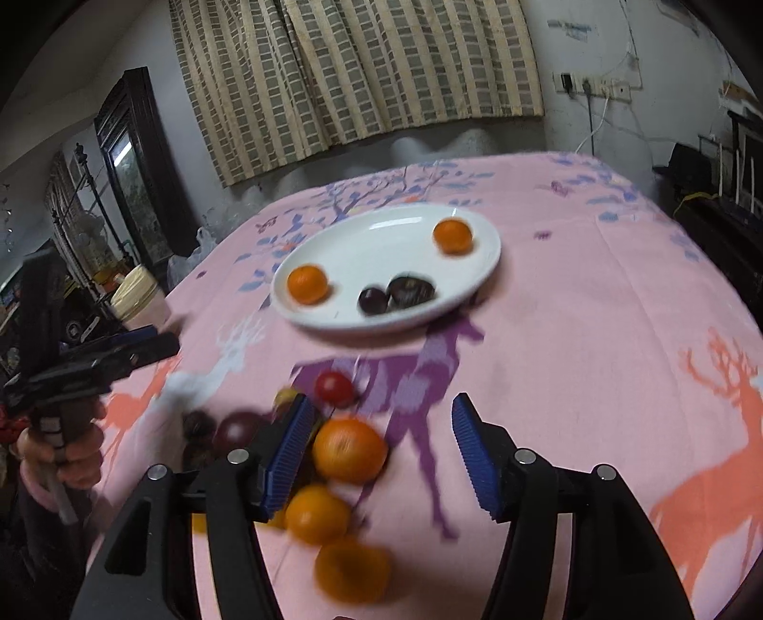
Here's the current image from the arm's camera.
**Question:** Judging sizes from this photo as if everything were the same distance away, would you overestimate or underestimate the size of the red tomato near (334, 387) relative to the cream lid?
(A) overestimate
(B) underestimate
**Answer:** A

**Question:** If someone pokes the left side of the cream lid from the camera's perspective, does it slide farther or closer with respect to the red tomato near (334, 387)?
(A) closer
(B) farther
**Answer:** A

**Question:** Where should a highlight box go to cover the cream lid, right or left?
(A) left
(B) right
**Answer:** A

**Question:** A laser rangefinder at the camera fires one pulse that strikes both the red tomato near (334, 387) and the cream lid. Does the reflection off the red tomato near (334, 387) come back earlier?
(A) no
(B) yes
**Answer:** B

